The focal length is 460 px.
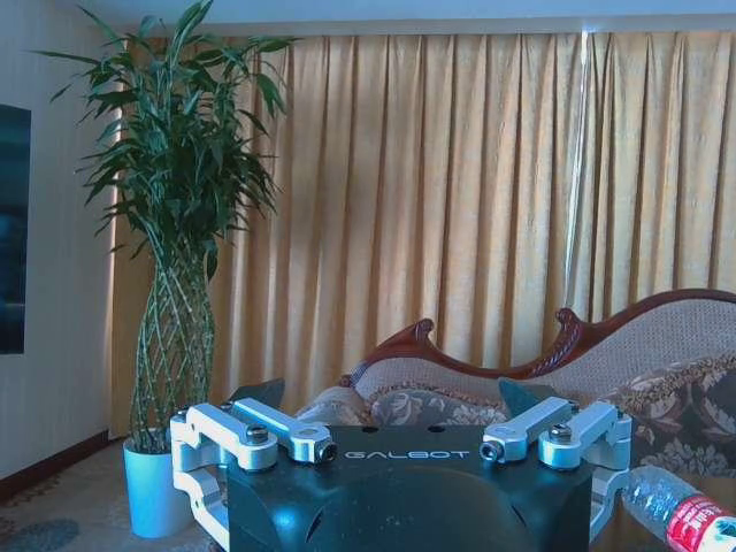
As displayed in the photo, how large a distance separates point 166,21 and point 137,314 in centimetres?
156.1

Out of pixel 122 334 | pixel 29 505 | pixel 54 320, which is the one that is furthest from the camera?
pixel 122 334

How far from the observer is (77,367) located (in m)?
2.367

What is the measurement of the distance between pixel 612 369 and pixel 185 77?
2.024 metres

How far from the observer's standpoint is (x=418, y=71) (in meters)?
2.378

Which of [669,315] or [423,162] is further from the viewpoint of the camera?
[423,162]

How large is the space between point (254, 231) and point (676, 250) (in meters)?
2.199

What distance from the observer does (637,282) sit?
7.563ft

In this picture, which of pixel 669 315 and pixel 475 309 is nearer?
pixel 669 315

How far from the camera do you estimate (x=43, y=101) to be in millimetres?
2090

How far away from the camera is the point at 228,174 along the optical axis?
1783 millimetres

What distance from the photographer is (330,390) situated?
1.842 metres

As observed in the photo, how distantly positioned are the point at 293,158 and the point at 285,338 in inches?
38.92

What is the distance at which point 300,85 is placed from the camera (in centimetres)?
245.7

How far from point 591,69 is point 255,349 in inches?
90.03

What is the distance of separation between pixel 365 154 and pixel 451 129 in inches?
18.53

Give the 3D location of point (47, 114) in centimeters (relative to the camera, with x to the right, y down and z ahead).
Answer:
(-151.7, -79.0, 211.4)

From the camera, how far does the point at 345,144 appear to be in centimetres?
243.3

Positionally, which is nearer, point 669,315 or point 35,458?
point 669,315

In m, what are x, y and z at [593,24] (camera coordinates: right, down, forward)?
(1.090, -1.254, 2.185)

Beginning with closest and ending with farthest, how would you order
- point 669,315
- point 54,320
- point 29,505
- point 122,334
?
1. point 669,315
2. point 29,505
3. point 54,320
4. point 122,334

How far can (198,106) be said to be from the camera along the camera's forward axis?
189.0cm

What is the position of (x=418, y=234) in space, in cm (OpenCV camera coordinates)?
(25.5, -25.5, 240.1)
